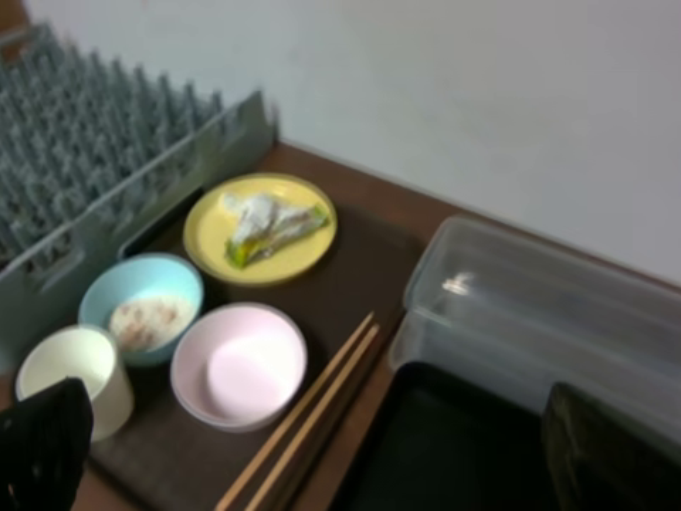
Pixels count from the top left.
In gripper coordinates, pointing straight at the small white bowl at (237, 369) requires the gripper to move down.
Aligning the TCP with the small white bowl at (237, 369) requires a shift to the left.
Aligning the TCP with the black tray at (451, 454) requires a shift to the right.
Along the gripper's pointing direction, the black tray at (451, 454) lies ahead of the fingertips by 22 cm.
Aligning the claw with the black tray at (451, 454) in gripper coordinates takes 12 cm to the right and 26 cm down.
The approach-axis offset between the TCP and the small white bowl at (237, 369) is 29 cm.
